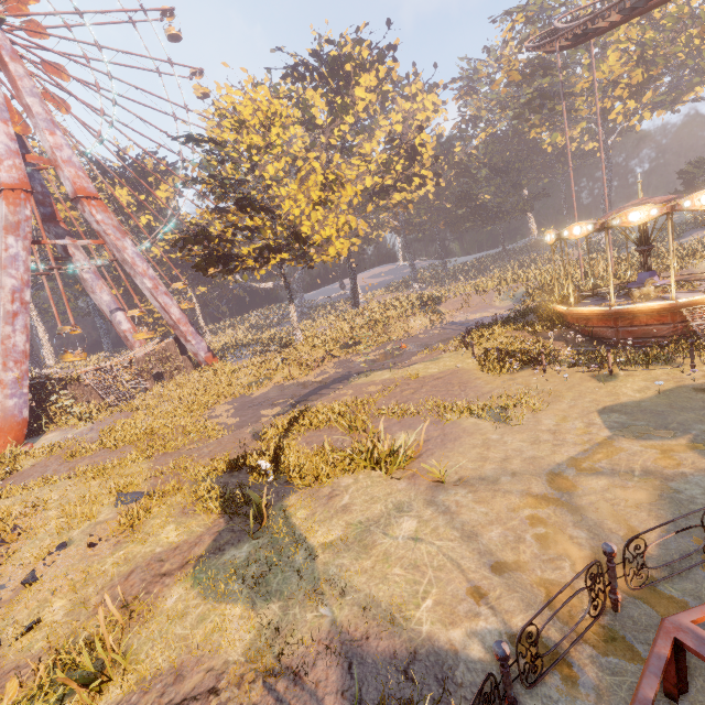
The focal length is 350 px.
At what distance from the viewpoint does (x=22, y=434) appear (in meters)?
20.3

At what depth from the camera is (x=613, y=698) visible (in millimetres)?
3744

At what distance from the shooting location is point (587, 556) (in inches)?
214

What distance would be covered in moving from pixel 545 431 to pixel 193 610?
8.64 metres

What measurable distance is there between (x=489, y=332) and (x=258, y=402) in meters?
13.6

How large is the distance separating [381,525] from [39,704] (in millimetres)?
5568

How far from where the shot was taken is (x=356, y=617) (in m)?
5.07

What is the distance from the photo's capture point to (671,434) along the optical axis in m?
7.86

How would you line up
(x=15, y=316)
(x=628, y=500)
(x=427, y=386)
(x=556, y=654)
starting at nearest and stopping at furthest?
1. (x=556, y=654)
2. (x=628, y=500)
3. (x=427, y=386)
4. (x=15, y=316)

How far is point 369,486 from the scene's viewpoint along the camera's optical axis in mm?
8422

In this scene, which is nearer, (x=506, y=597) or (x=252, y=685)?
(x=252, y=685)

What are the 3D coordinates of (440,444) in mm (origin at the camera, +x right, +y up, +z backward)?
(2391, -2512, -9625)

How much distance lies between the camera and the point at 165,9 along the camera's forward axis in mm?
36688

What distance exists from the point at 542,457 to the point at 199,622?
24.6ft

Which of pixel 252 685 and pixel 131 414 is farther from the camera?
pixel 131 414

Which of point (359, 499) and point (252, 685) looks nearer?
point (252, 685)

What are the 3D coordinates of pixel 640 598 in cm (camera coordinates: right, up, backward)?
(382, -326, -467)

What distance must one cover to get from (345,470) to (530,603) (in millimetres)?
5109

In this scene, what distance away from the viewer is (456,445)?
9.41 meters

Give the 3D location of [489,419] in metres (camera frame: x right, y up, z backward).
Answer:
(4.09, -1.99, -10.52)

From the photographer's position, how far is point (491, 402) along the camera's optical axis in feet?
36.0

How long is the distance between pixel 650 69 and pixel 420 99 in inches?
1150

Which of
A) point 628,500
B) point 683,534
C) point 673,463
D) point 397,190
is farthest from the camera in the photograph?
point 397,190
